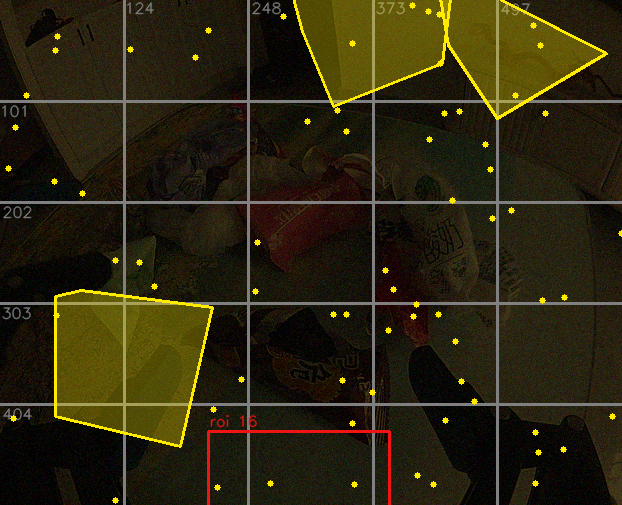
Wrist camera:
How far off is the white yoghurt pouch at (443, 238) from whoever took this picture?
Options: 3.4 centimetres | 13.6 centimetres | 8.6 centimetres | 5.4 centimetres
13.6 centimetres

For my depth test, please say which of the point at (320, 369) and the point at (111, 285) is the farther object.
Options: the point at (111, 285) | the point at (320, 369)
the point at (111, 285)

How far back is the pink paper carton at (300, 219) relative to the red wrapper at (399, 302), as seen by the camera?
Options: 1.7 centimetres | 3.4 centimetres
3.4 centimetres

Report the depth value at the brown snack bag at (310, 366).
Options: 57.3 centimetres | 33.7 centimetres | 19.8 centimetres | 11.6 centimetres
11.6 centimetres

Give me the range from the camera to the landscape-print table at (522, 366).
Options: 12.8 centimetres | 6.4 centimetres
12.8 centimetres

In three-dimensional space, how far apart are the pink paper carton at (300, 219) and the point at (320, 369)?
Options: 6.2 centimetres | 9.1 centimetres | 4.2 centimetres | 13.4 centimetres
9.1 centimetres

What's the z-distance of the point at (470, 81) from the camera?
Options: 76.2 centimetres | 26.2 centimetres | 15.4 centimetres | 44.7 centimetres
76.2 centimetres

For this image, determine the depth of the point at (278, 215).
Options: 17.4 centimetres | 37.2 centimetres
17.4 centimetres

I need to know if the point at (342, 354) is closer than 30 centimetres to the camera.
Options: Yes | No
Yes

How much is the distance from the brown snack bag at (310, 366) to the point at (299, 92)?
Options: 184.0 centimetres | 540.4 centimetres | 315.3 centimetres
184.0 centimetres

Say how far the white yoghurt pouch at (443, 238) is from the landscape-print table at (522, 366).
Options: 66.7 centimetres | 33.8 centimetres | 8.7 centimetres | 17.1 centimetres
8.7 centimetres

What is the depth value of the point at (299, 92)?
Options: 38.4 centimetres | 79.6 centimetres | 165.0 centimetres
165.0 centimetres

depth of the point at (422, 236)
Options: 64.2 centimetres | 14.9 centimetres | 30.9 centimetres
14.9 centimetres

